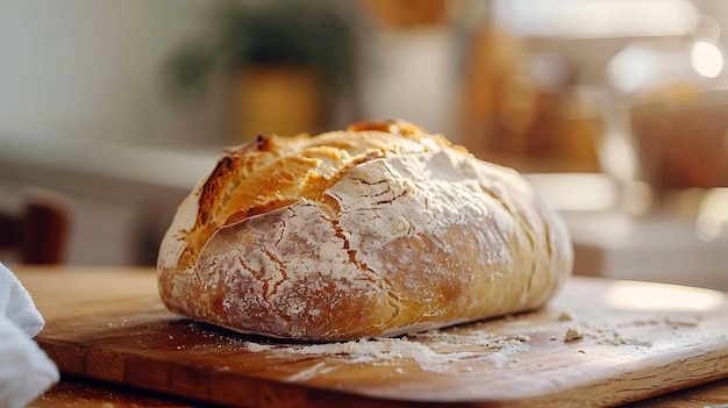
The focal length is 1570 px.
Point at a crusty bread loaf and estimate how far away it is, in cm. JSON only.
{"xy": [361, 236], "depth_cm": 86.4}
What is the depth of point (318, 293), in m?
0.850
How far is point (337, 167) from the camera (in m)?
0.925
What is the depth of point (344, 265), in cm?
85.3
